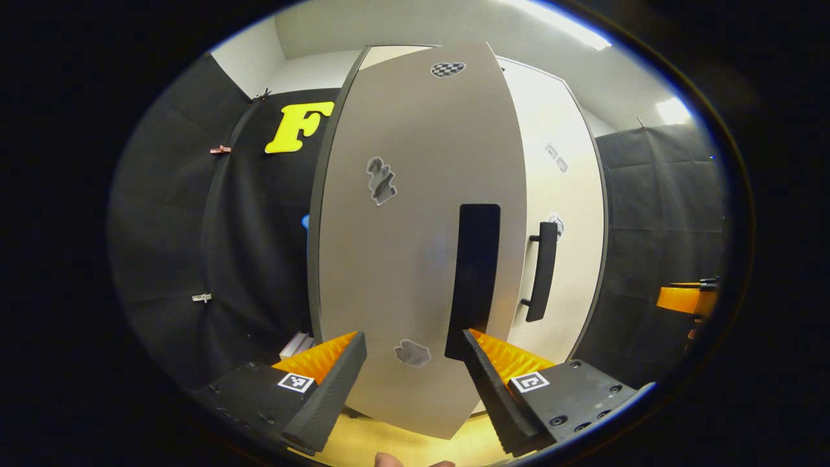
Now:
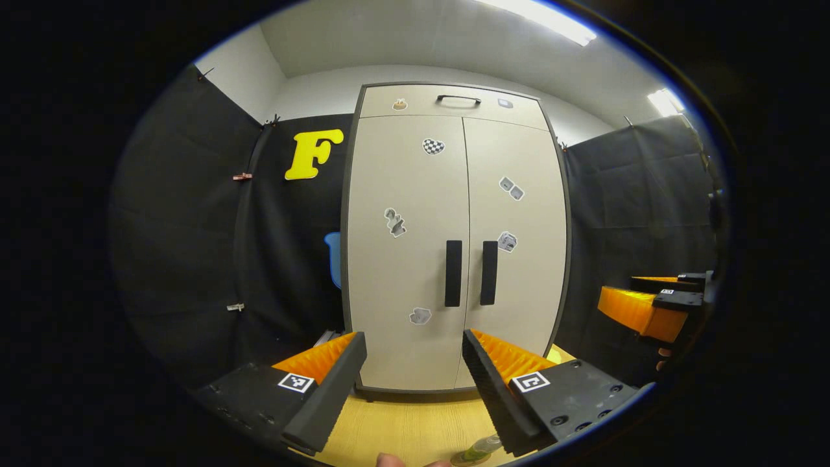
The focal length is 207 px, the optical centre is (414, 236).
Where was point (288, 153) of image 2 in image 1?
[273, 125]
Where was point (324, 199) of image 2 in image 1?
[306, 175]
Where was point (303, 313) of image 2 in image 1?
[275, 308]
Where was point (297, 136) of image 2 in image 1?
[285, 108]
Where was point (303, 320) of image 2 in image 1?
[275, 316]
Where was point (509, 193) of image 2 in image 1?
[554, 163]
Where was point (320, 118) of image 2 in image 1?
[313, 91]
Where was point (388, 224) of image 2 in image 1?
[370, 184]
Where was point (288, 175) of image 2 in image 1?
[269, 148]
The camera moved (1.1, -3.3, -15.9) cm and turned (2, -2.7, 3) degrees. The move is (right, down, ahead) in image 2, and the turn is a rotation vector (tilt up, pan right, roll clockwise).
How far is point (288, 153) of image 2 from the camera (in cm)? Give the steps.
Same point in image 1: (273, 125)
Lens distortion: too large to triangulate
Depth ~ 91.6 cm
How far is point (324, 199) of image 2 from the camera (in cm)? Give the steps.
Same point in image 1: (306, 175)
Lens distortion: too large to triangulate
Depth ~ 94.6 cm
